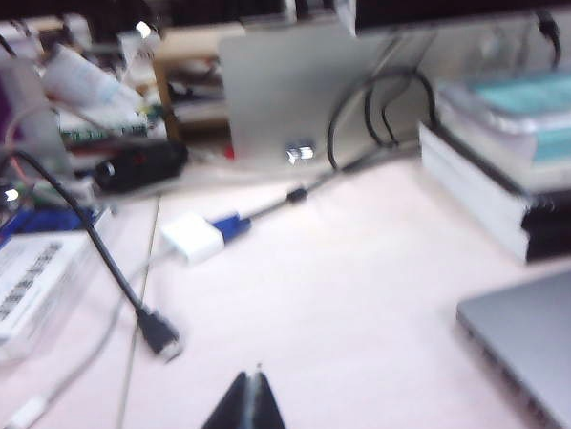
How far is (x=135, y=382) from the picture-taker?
0.968 ft

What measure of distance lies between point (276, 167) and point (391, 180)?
0.149 m

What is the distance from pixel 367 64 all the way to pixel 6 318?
17.51 inches

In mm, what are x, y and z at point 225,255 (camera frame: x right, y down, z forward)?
(-56, 39, 410)

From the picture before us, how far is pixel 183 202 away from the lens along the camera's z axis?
0.507 meters

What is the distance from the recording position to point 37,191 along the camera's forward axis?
0.490 meters

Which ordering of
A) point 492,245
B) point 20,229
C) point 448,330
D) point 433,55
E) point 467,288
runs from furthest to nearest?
point 433,55 → point 20,229 → point 492,245 → point 467,288 → point 448,330

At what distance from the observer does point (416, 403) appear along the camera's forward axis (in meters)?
0.263

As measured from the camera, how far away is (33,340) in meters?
0.331

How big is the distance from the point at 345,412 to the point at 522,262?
0.683 ft

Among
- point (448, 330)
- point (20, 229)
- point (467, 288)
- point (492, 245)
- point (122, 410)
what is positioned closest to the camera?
point (122, 410)

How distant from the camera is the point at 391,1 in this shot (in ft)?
1.102

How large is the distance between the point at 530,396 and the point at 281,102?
1.341 ft

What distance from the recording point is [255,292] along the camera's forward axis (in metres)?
0.362

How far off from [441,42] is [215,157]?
0.317 meters

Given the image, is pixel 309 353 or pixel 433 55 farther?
pixel 433 55

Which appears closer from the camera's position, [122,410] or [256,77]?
[122,410]

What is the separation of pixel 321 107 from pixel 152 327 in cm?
34.7

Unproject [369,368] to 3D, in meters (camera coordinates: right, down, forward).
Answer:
(0.056, 0.102, 0.288)

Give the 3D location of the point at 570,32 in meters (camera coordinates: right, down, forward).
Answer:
(0.318, -0.204, 0.478)

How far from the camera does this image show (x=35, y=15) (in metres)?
0.547

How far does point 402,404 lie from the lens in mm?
263

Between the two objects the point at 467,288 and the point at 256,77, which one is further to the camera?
the point at 256,77
